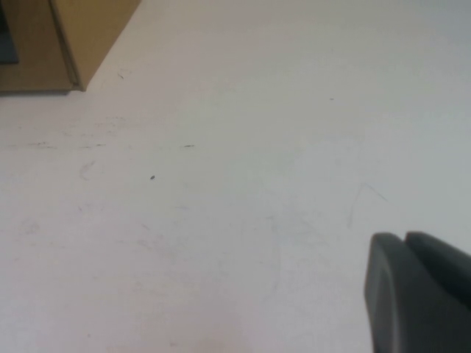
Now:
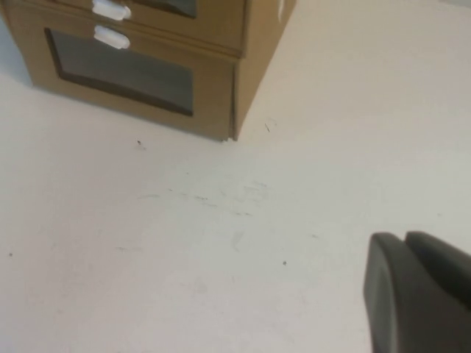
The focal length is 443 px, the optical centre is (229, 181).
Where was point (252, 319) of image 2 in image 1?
[110, 241]
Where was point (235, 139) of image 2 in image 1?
[82, 89]
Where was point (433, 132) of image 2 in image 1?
[305, 48]
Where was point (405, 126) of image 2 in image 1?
[275, 49]
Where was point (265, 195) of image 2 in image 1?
[122, 125]
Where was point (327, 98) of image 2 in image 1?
[187, 46]
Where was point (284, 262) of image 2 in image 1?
[152, 177]
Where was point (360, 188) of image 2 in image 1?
[237, 99]
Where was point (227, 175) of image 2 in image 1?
[73, 119]
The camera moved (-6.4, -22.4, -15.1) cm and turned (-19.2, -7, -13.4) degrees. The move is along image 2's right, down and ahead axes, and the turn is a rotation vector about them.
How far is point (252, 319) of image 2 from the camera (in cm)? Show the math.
Same point in image 1: (110, 241)
Lens distortion: small
Corrected for the turn = (110, 241) rotated by (19.2, 7, 13.4) degrees = (172, 69)
Parallax in y = 69 − 319 = -250 px
Pixels from centre = 69 − 181 = -112 px
Depth = (focal length × move down − pixels from centre × move ahead) ÷ parallax = (443 × (-22.4) − (-112) × (-15.1)) ÷ (-250) = (-9923.2 − 1691.2) ÷ (-250) = -11614.4 ÷ (-250) = 46.5 cm
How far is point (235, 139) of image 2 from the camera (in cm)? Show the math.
Same point in image 1: (82, 89)
Lens distortion: small
Corrected for the turn = (82, 89) rotated by (19.2, 7, 13.4) degrees = (169, -108)
Parallax in y = -108 − 139 = -247 px
Pixels from centre = -108 − 181 = -289 px
Depth = (focal length × move down − pixels from centre × move ahead) ÷ parallax = (443 × (-22.4) − (-289) × (-15.1)) ÷ (-247) = (-9923.2 − 4363.9) ÷ (-247) = -14287.1 ÷ (-247) = 57.8 cm
